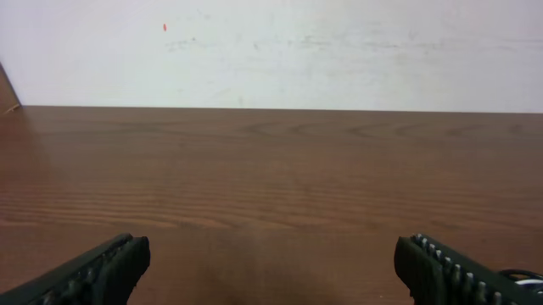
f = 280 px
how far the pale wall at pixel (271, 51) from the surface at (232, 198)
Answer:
about 13.2 inches
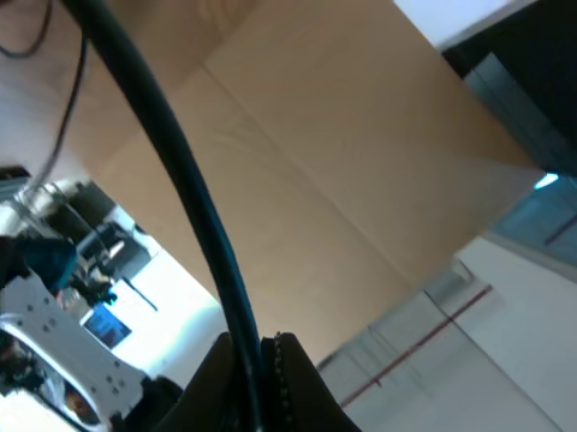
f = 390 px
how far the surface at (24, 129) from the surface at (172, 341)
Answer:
about 119.3 inches
